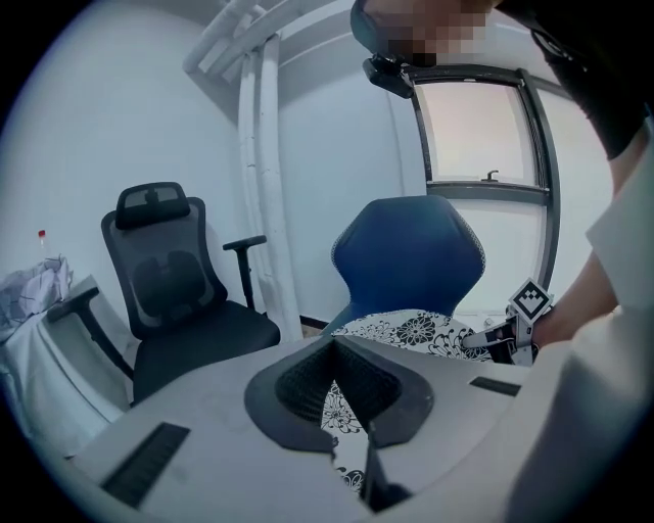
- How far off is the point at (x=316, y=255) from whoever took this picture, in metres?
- ~0.864 metres.
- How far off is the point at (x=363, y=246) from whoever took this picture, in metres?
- ~0.499 metres.
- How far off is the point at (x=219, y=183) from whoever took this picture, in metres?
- ~0.765 metres.
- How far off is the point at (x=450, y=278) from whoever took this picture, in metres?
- ~0.363 metres.
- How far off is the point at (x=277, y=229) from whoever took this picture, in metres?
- ~0.681 metres.
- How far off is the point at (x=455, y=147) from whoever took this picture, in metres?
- ~0.631 metres.
